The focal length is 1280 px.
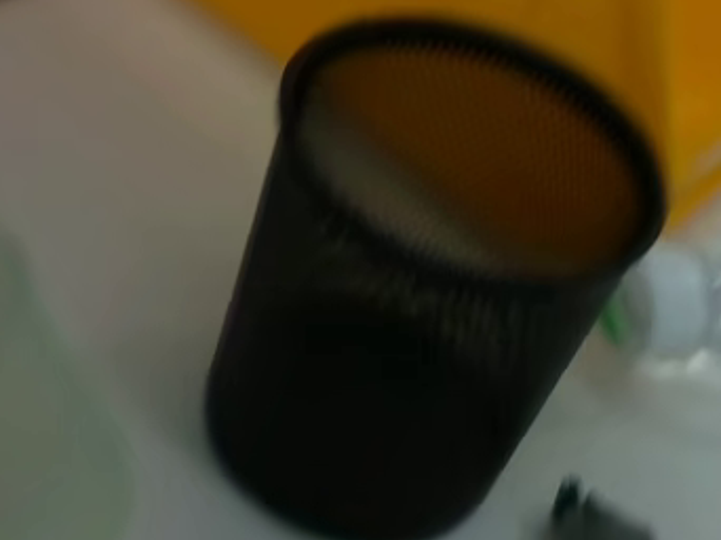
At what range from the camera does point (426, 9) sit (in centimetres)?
37.9

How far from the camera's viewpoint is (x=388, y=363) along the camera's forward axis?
0.868 feet

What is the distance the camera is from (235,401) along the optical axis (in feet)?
0.995

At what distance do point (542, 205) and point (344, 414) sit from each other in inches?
2.73

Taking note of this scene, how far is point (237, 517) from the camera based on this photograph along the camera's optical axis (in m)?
0.310

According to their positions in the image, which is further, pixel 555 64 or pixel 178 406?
pixel 178 406

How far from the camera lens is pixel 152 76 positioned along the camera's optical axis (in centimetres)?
41.4

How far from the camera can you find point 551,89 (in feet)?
0.951

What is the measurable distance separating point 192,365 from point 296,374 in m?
0.066

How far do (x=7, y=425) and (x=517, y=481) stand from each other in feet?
0.455

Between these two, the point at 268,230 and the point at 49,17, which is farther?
the point at 49,17

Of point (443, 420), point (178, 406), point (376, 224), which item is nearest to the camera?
point (376, 224)

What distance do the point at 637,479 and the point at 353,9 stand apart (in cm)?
16.5

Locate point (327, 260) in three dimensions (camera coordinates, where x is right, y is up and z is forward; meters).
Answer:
(-0.006, 0.002, 0.253)

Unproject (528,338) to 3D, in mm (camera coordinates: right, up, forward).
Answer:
(33, -14, 255)

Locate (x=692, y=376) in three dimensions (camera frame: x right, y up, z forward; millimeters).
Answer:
(100, -32, 386)

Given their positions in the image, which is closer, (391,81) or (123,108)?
(391,81)

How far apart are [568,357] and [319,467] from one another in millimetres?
63

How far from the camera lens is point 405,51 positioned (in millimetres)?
285

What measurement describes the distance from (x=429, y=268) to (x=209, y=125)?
180 millimetres

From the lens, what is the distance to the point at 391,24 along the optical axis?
11.03 inches

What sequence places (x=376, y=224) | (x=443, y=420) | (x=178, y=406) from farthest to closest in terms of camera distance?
1. (x=178, y=406)
2. (x=443, y=420)
3. (x=376, y=224)

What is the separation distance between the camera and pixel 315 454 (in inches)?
11.47
